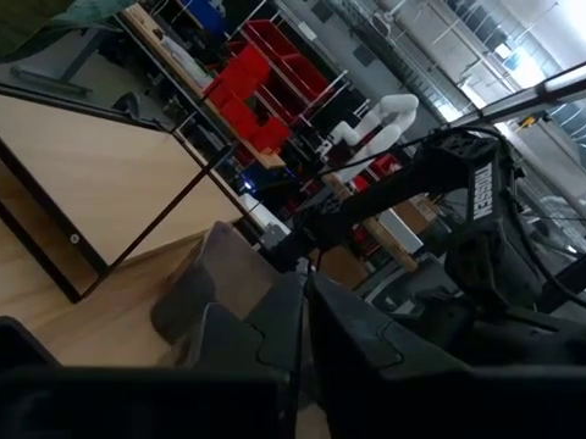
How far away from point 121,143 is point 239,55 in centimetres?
211.1

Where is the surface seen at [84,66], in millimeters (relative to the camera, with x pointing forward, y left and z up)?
(3417, 1858, 1367)

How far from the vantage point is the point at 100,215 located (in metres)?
0.35

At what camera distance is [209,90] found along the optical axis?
2.48 m

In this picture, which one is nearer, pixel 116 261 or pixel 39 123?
pixel 116 261

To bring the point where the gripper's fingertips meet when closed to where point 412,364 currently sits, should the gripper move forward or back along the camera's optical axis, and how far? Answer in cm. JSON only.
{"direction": "back", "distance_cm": 5.0}

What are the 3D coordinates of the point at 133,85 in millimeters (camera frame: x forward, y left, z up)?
(3506, 1447, 1212)

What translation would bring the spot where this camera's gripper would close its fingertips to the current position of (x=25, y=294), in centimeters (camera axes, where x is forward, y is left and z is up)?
(17.6, 20.7, -3.7)

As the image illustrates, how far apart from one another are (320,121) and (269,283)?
10.234 ft

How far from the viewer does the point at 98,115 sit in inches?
20.84

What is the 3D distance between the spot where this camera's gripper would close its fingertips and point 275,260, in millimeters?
678

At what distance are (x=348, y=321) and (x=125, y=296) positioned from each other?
356 mm

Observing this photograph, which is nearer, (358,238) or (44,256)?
(44,256)

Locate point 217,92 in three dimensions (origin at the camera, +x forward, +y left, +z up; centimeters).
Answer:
(249.2, 48.0, 81.0)

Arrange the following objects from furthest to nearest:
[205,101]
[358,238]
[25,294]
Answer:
[358,238] > [205,101] > [25,294]

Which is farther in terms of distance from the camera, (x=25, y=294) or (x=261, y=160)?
(x=261, y=160)

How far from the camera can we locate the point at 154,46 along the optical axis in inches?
95.43

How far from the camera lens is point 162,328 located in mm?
382

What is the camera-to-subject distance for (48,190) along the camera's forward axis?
31.7 centimetres

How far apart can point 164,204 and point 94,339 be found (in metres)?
0.21

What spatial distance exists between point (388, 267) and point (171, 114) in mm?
2320

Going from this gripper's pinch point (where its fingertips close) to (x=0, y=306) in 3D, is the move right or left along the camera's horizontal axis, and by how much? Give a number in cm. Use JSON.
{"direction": "left", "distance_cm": 20.9}

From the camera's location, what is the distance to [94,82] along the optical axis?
341.1 cm

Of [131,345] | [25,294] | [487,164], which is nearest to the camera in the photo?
[25,294]

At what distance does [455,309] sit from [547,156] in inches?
157.80

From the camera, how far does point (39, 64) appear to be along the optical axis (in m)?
2.90

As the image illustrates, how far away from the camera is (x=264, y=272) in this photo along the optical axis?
514 mm
